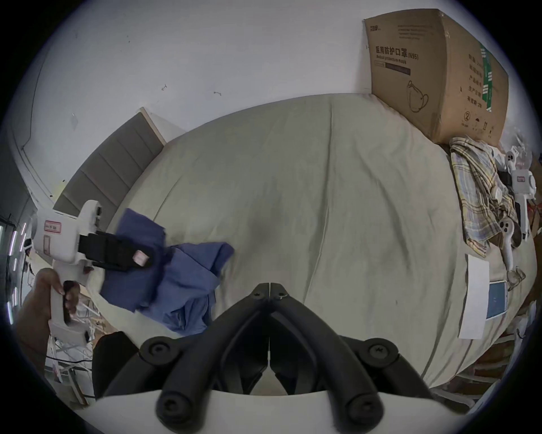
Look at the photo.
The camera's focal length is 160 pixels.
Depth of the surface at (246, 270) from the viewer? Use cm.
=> 25.2 cm
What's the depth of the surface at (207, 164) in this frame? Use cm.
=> 50.8 cm
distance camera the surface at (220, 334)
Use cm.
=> 5.5 cm
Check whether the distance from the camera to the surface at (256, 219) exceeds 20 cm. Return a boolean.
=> true
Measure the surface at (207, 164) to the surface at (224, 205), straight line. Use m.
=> 0.247 m
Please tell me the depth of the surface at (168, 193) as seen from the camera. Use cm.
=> 48.1 cm
